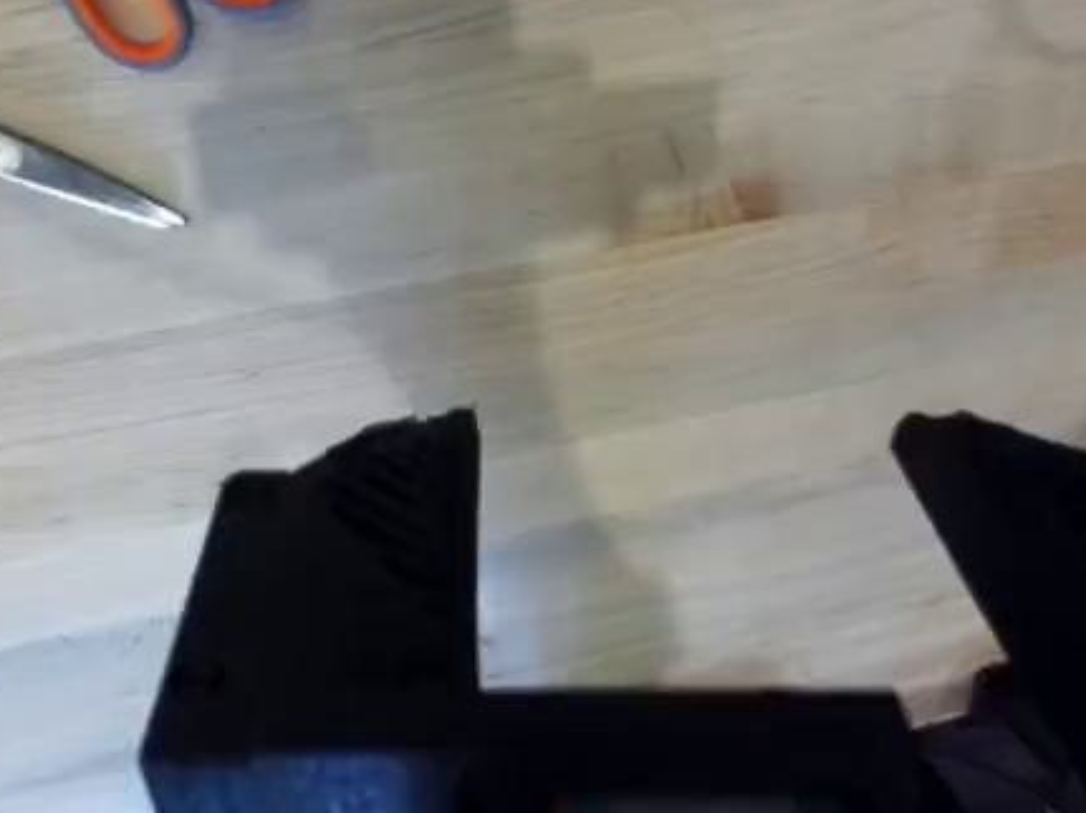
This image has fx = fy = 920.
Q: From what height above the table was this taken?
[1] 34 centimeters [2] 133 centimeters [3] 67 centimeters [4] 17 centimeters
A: 1
